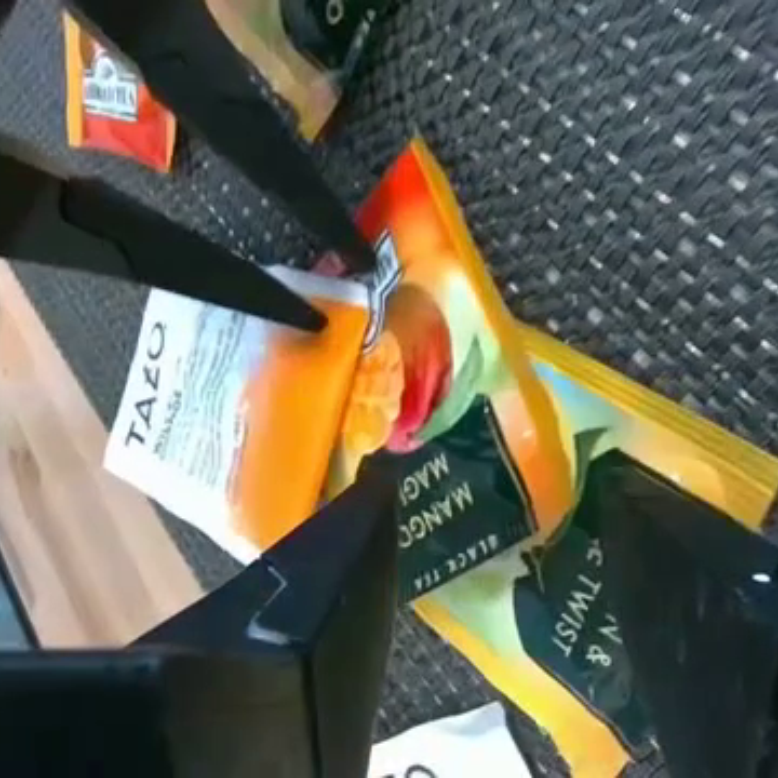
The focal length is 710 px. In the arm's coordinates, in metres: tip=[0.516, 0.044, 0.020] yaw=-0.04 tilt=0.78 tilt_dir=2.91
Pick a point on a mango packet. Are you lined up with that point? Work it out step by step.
Mango packet: pixel (461, 467)
Spot straight below the gripper: (556, 490)
Error right in the image ~ -0.018 m
Error up in the image ~ 0.000 m
Image right, in the arm's axes = (cos(yaw), sin(yaw)) = (cos(-0.04), sin(-0.04)) = (0.999, -0.040)
Image up, in the arm's axes = (-sin(yaw), cos(yaw)) = (0.040, 0.999)
Move = error right * image right + error up * image up = -0.018 * (0.999, -0.040) + 0.000 * (0.040, 0.999) = (-0.018, 0.001) m
Goal = tip + move = (0.516, 0.044) + (-0.018, 0.001) = (0.498, 0.045) m
Length of the move = sqrt((-0.018)**2 + 0.001**2) = 0.018 m
Lined up (within 0.02 m)? 0.018 < 0.02, so yes
